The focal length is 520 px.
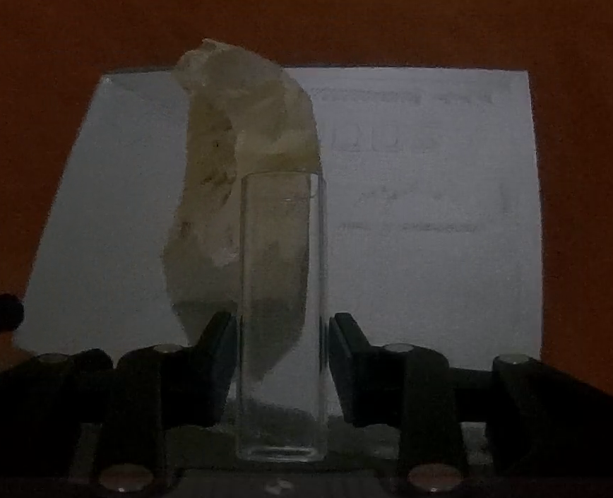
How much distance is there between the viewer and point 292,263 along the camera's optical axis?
0.445ft

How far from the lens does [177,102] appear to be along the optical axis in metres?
0.364

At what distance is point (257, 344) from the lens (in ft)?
0.427

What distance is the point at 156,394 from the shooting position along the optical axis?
3.15 inches

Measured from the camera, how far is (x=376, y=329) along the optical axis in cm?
28.5

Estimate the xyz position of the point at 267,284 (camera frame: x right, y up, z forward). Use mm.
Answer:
(-10, -9, 134)

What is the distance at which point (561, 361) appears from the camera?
0.268m

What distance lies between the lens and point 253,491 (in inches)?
2.30

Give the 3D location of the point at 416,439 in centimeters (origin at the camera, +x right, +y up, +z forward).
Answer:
(1.6, -2.7, 7.0)

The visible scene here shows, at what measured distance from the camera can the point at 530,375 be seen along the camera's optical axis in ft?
0.285

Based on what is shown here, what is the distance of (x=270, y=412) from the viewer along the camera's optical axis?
127 mm

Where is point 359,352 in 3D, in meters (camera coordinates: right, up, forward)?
(0.011, -0.021, 0.104)
